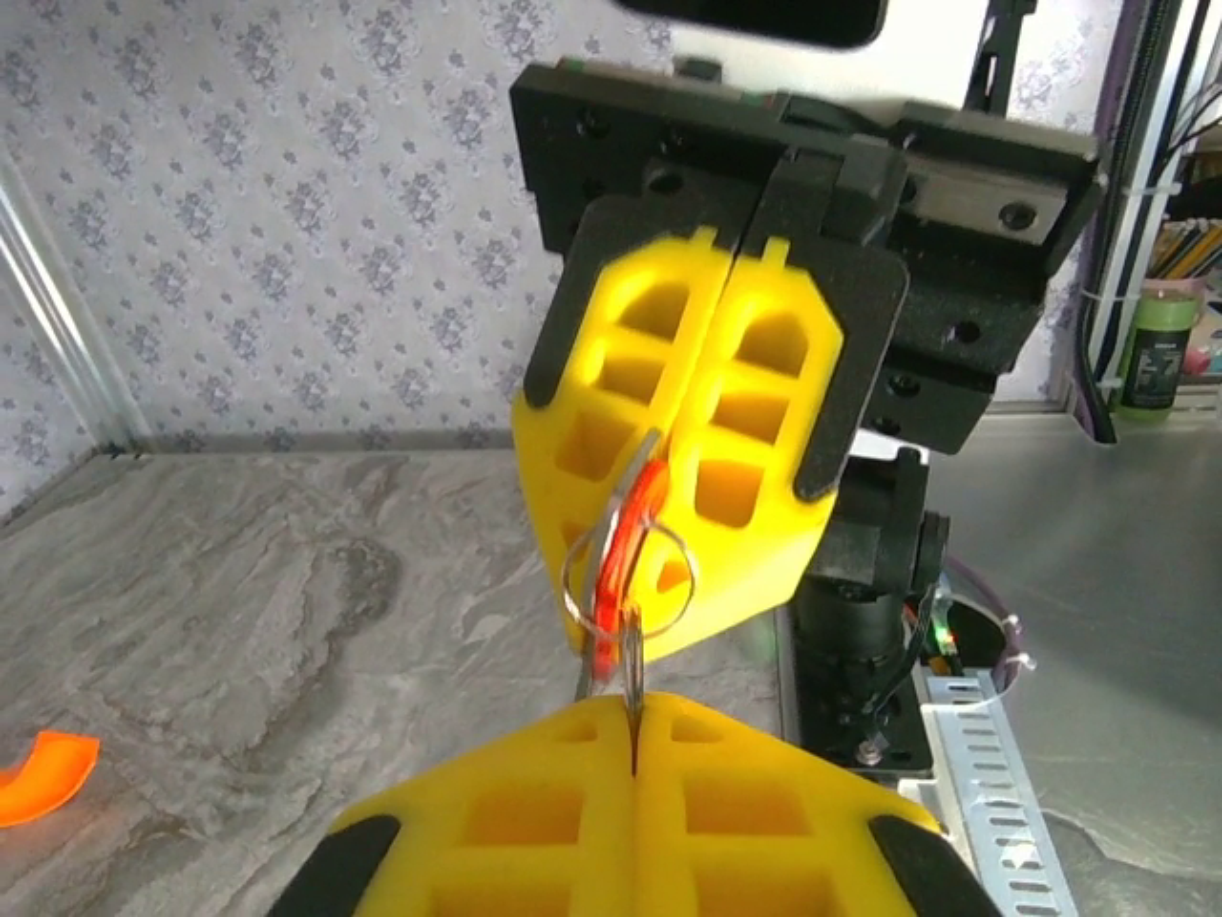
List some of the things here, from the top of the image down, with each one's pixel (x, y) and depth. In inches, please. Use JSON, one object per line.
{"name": "green bottle", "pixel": [1154, 352], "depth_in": 25.2}
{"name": "orange curved object", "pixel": [58, 765], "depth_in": 17.0}

